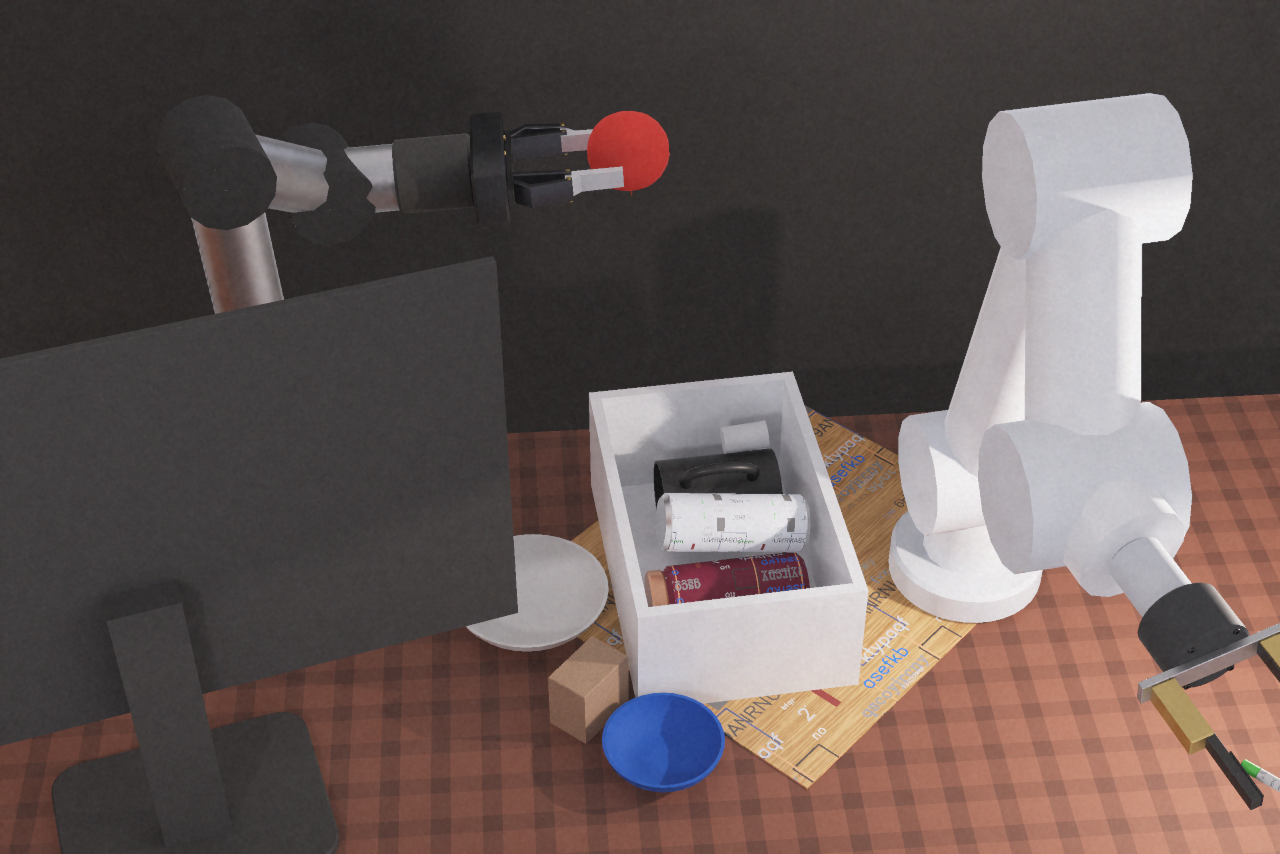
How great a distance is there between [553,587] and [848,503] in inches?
12.25

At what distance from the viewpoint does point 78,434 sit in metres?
1.350

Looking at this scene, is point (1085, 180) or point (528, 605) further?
point (528, 605)

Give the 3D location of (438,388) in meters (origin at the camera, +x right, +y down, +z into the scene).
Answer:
(-0.148, -0.028, 1.434)

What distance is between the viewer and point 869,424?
2.023 metres

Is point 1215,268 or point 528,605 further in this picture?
point 1215,268

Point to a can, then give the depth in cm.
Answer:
(732, 522), 175.2 cm

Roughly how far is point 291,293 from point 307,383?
36.95 inches

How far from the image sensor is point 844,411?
2.490m

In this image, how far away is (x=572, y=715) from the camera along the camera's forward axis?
1.689 meters

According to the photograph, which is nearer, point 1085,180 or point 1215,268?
point 1085,180

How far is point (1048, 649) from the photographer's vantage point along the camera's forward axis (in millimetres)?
1784

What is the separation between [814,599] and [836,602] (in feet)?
0.069

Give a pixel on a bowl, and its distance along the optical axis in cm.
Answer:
(663, 741), 169.8 cm

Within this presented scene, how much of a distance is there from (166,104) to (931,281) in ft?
3.010

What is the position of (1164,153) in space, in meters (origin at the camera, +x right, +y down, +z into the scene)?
(0.376, -0.196, 1.399)

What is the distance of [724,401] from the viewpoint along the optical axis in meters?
1.893

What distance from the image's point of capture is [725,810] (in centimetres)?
164.7

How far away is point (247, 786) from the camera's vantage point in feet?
5.429
